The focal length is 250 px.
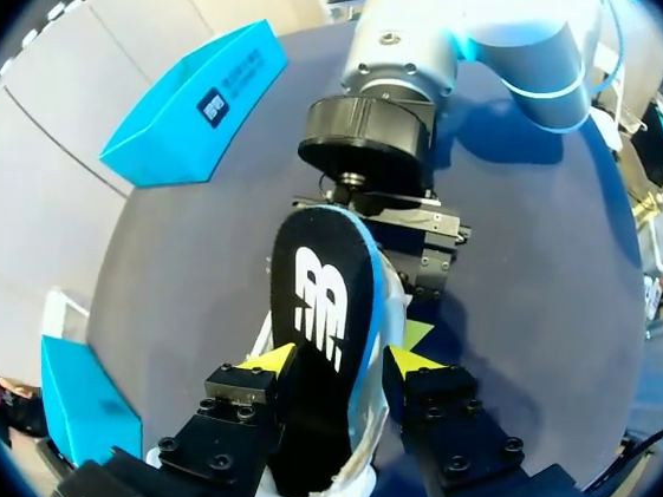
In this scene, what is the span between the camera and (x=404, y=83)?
0.462 ft

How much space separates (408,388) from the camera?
0.076m

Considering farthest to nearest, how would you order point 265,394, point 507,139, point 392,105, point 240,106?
point 240,106 > point 507,139 > point 392,105 > point 265,394

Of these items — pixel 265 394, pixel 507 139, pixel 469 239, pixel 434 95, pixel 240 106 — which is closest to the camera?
pixel 265 394

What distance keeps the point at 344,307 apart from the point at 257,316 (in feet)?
0.572

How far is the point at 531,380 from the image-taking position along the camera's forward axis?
0.143 metres

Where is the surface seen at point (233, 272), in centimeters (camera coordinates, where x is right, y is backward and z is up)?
(-11.4, -27.3, -2.7)

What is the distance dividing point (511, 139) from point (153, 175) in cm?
58.3

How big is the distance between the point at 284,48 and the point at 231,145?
415mm

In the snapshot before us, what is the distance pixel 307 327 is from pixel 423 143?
0.338 feet

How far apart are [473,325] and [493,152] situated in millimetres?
201

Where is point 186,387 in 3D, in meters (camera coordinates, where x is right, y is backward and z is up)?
(-0.182, -0.235, -0.171)

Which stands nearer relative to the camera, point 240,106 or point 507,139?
point 507,139

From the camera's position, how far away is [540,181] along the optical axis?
20.5cm

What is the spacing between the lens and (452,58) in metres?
0.135

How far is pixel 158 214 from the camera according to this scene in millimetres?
375

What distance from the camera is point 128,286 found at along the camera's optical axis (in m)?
0.338

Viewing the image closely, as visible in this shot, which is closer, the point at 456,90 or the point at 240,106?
the point at 456,90

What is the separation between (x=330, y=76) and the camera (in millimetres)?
385

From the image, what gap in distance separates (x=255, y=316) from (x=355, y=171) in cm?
18.6

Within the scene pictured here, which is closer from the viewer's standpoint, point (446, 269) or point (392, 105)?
point (392, 105)

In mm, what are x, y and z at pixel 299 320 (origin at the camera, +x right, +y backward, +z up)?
(-15, -110, -33)

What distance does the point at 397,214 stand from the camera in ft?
0.507
